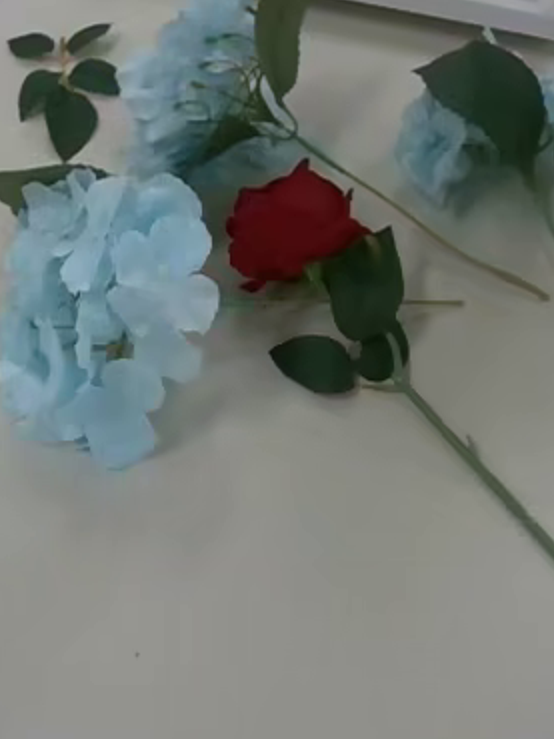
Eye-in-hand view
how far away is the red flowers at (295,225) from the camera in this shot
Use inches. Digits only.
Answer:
18.3
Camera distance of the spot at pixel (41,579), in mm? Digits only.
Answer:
405
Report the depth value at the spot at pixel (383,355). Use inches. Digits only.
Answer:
18.7
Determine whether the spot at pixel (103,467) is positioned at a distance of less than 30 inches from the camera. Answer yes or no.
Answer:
yes
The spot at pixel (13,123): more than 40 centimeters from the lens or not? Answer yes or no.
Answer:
yes
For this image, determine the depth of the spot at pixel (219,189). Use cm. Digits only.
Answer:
56.3
